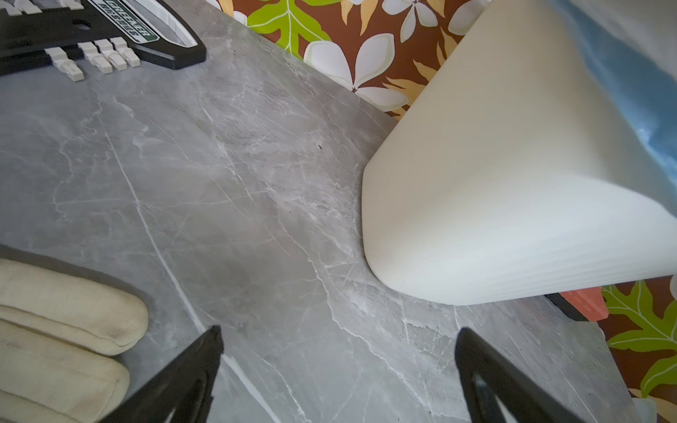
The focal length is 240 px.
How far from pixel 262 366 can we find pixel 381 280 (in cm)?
14.6

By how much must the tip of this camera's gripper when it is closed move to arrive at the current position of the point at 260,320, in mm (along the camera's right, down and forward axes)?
(-68, 43, 117)

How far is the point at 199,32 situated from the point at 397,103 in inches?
14.54

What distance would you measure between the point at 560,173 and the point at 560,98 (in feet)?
0.122

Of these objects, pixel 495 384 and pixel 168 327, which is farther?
pixel 168 327

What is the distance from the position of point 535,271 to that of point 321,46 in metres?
0.456

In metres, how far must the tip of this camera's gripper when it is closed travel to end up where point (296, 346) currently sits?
0.143

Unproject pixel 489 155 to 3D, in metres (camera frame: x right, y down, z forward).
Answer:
(0.103, -0.034, 0.160)

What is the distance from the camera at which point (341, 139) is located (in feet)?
1.260

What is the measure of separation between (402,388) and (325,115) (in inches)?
14.29

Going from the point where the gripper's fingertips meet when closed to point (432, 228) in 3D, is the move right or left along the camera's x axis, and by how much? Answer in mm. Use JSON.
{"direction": "right", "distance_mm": 81}

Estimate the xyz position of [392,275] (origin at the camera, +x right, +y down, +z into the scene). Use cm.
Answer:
(6.0, 6.7, 25.8)

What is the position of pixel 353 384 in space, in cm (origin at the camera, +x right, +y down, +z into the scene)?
(1.6, 15.6, 22.5)

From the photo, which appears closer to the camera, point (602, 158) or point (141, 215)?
point (602, 158)

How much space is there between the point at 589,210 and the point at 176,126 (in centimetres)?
34.7

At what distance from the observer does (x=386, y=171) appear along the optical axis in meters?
0.282

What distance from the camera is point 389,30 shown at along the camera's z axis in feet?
1.344

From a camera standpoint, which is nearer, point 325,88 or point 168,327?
point 168,327

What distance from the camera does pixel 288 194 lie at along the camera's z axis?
28.6 cm

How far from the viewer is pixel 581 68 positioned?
4.66 inches

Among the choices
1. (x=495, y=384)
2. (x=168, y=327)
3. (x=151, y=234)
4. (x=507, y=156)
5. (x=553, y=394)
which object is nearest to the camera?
(x=495, y=384)

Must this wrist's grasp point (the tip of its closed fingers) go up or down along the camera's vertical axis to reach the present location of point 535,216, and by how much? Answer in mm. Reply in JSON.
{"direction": "up", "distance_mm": 46}

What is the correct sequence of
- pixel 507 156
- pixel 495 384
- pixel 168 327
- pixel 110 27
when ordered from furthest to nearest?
pixel 110 27, pixel 168 327, pixel 507 156, pixel 495 384

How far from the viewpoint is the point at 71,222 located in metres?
0.180

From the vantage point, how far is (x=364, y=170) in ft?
1.138

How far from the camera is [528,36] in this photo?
5.85 inches

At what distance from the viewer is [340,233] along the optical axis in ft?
0.975
